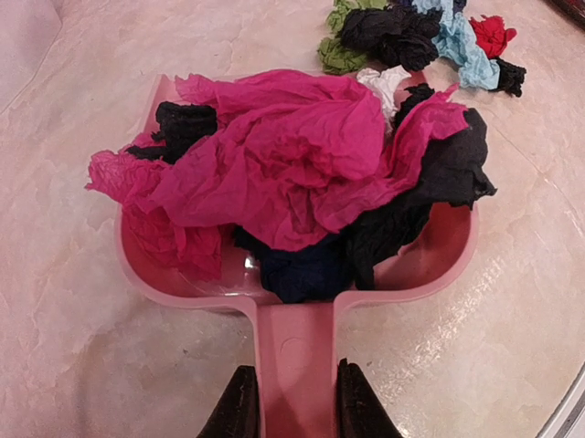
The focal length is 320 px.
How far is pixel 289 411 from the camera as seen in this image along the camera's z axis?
0.226 feet

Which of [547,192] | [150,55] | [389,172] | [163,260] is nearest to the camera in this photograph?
[389,172]

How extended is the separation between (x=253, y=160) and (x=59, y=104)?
17.5cm

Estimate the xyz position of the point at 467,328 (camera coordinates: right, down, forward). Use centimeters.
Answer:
(7.6, 4.7, 12.1)

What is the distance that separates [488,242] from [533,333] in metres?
0.051

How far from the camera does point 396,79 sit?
0.417ft

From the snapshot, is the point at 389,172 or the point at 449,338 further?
the point at 449,338

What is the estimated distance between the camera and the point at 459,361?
11.7 centimetres

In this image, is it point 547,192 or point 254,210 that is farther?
point 547,192

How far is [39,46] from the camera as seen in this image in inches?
6.96

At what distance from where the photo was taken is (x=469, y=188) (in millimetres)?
86

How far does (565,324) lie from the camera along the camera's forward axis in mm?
116

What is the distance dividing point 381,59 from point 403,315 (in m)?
0.126

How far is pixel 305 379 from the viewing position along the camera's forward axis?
78 mm

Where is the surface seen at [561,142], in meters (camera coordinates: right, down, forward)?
(0.162, -0.046, 0.144)

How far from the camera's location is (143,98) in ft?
0.536

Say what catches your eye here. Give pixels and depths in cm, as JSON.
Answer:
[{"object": "pink dustpan", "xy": [297, 341], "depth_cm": 8.4}]

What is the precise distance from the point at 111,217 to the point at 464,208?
0.157 m
